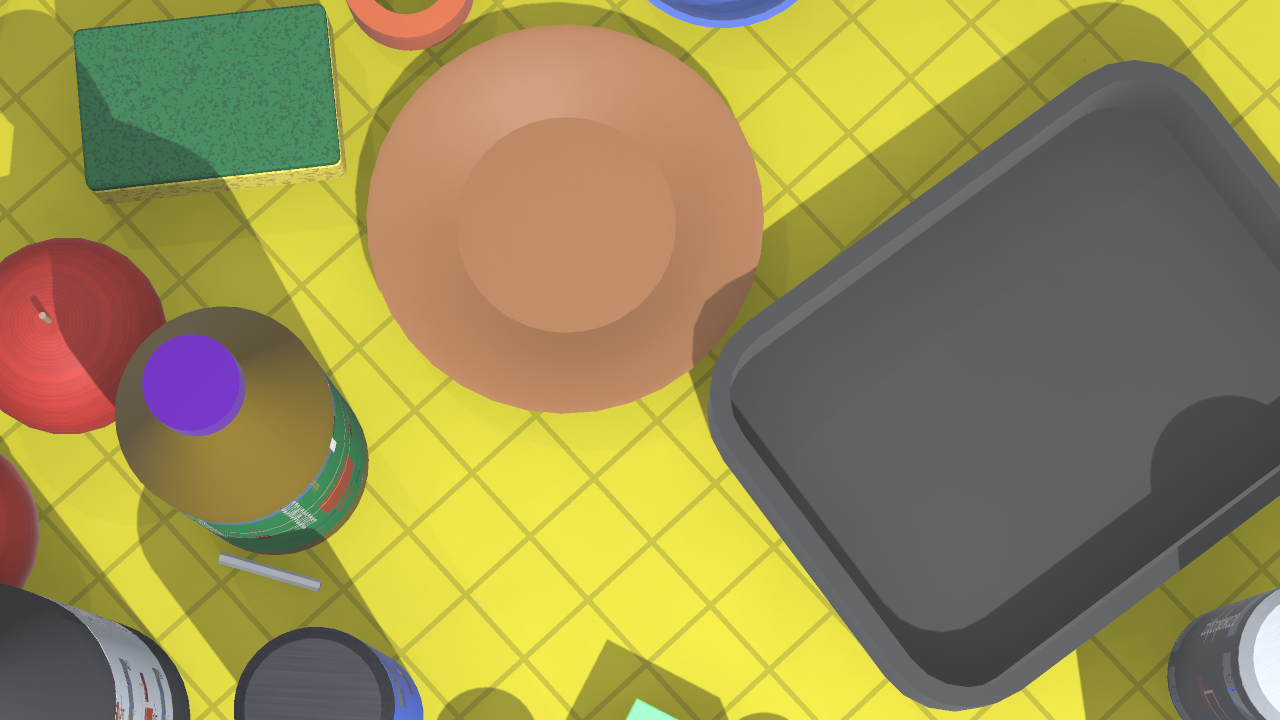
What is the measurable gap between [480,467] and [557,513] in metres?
0.034

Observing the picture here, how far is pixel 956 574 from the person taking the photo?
41.35 inches

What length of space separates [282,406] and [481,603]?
18.2cm

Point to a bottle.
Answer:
(241, 431)

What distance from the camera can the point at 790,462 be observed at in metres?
1.057

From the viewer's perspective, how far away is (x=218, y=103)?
105.1 centimetres

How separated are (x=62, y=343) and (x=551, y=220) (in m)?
0.193

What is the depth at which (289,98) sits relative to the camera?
1.051 meters

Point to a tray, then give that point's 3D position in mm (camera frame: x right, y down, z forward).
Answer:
(1023, 388), at (146, 11, 1062)

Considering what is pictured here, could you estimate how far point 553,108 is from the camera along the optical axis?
107.6 centimetres

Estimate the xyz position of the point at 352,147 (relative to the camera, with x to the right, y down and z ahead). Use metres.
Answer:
(-0.111, -0.082, 1.079)

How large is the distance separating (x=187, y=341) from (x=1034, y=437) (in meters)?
0.353

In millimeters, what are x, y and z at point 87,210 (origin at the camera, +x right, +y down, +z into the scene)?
(-213, -58, 1075)

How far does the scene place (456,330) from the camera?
1055 mm

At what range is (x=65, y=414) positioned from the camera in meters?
1.012

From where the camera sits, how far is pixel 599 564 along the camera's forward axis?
1.054 metres
